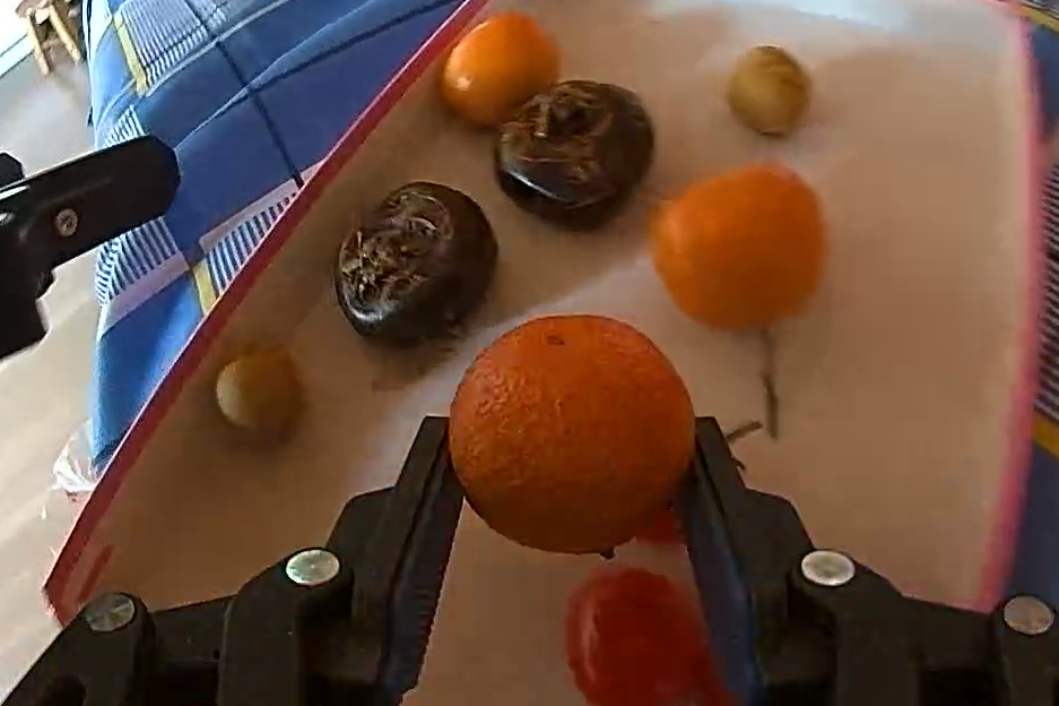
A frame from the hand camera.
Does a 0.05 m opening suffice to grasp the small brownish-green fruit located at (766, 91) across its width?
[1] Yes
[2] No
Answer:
1
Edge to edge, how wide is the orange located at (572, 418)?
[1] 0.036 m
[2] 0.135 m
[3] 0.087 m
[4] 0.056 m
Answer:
1
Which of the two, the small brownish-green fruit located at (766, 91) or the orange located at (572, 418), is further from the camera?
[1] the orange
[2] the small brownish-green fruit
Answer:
2
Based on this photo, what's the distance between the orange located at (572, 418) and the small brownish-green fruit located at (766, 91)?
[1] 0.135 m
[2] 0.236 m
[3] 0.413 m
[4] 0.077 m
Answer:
1
